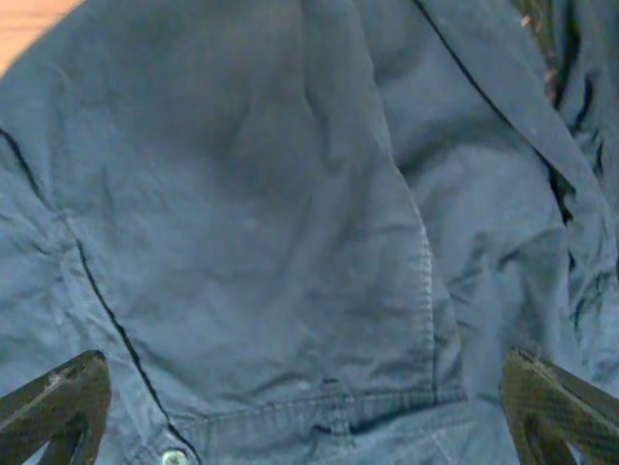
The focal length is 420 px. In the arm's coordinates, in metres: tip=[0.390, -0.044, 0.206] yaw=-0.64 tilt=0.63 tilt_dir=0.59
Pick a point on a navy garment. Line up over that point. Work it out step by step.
Navy garment: at (298, 199)
Where the gripper would land: (232, 326)
Gap right in the picture ≈ 0.043 m
Gap up in the picture ≈ 0.092 m
Picture right, in the arm's axes = (cos(yaw), sin(yaw)) = (cos(-0.64), sin(-0.64)) = (0.802, -0.597)
Picture up, in the arm's axes = (-sin(yaw), cos(yaw)) = (0.597, 0.802)
Move = gap right · picture right + gap up · picture up = 0.043 · (0.802, -0.597) + 0.092 · (0.597, 0.802) = (0.089, 0.048) m
Target = tip + move = (0.390, -0.044) + (0.089, 0.048) = (0.479, 0.004) m
Length of the move = √(0.089² + 0.048²) = 0.101 m
Lined up before moving (within 0.02 m)? 0.101 ≥ 0.02, so no
